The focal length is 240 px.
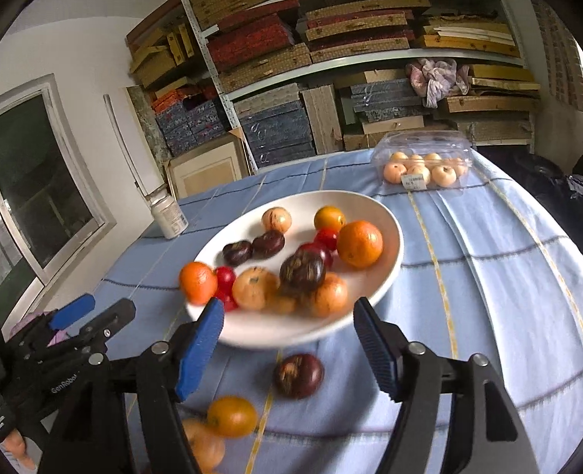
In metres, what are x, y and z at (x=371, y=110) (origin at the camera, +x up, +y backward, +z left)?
(0.670, -1.069, -0.426)

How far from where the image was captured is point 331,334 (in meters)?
0.197

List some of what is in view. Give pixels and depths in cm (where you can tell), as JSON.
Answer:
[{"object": "pale blue tablecloth", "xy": [502, 296]}, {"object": "white plate", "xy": [391, 235], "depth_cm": 23.3}, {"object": "dark purple fruit", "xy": [298, 375], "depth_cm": 15.3}]

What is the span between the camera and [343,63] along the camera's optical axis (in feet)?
3.123

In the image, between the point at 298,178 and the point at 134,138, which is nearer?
the point at 298,178

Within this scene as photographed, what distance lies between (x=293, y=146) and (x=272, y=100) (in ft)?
1.005

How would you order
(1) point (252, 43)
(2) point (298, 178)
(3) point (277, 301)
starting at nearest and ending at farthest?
(3) point (277, 301), (2) point (298, 178), (1) point (252, 43)

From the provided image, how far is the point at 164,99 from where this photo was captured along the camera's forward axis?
4.296ft

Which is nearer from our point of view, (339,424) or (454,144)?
(339,424)

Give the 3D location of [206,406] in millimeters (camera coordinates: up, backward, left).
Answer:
(-154, -163, 77)

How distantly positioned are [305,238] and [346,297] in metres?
0.139

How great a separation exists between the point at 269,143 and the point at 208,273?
1.261 meters

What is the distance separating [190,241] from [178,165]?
123.5cm

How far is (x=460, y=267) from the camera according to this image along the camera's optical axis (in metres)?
0.200

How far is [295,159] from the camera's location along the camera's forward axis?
137.3 centimetres

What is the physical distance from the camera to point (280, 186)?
0.522 m

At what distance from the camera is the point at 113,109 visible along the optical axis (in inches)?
41.30

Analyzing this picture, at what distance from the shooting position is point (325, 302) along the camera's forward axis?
188 mm
